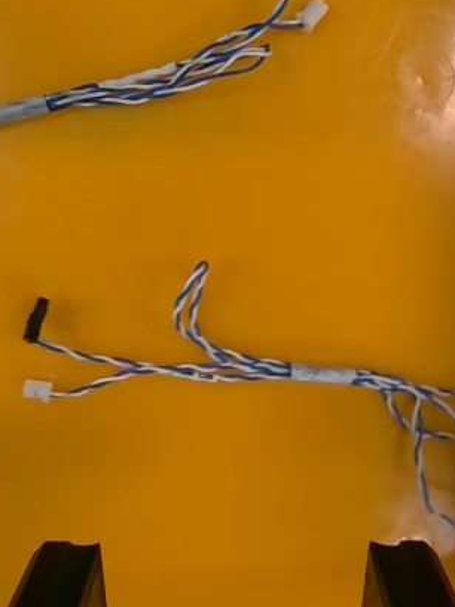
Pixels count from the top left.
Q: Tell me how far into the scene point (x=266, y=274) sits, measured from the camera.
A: 0.186 m.
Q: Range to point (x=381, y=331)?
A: 0.193 m.
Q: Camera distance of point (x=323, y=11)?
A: 0.164 m.
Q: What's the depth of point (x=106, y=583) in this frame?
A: 0.210 m.
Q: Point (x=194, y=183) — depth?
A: 0.178 m.
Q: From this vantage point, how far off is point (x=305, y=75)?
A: 0.172 m.
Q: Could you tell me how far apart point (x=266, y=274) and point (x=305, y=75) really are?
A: 0.062 m.
